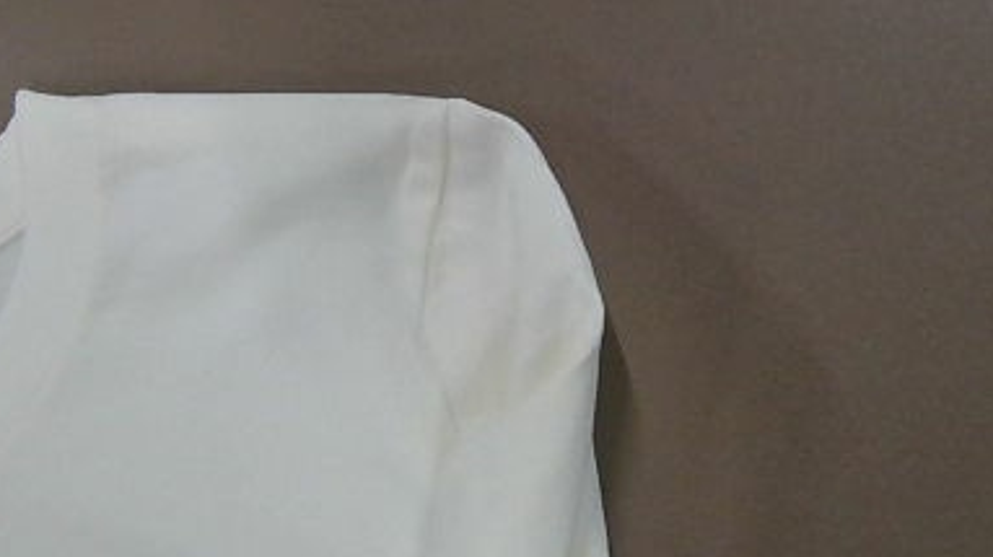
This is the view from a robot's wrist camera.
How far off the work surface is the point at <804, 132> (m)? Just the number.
0.000

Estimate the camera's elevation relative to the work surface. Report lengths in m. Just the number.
0.270

